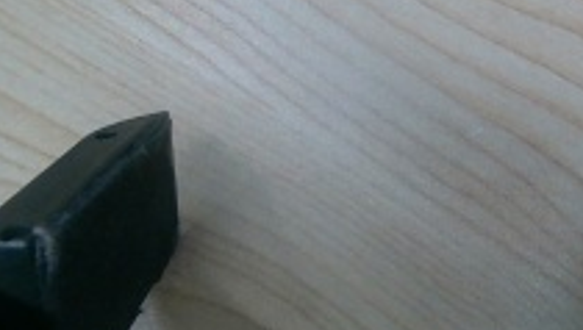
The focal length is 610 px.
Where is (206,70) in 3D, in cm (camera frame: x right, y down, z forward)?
(-1.6, -1.8, 11.7)

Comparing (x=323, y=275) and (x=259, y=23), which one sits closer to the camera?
(x=323, y=275)

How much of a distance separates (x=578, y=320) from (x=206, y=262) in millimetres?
60

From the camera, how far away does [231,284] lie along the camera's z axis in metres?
0.101

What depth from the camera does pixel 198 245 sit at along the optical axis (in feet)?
0.342

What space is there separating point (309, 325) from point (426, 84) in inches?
1.89

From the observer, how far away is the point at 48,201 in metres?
0.065

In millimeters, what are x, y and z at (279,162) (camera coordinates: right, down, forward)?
(-2, -1, 108)

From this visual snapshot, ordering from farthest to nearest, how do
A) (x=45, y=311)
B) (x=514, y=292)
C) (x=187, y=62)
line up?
(x=187, y=62) → (x=514, y=292) → (x=45, y=311)

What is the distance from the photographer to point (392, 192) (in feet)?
0.339

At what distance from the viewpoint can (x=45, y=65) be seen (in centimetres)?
12.2

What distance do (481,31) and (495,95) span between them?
0.048 ft

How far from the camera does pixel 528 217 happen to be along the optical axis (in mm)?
99

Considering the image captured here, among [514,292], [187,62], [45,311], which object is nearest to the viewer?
[45,311]

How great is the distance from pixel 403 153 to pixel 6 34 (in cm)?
8.3

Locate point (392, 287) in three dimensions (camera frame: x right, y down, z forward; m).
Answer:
(0.017, 0.020, 0.097)

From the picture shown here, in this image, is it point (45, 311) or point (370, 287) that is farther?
point (370, 287)

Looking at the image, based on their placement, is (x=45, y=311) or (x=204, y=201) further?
(x=204, y=201)

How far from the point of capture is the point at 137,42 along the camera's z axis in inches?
4.80

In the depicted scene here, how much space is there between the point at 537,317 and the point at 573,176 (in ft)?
0.084

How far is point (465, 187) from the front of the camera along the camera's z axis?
0.102 metres

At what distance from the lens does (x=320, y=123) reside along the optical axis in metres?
0.110
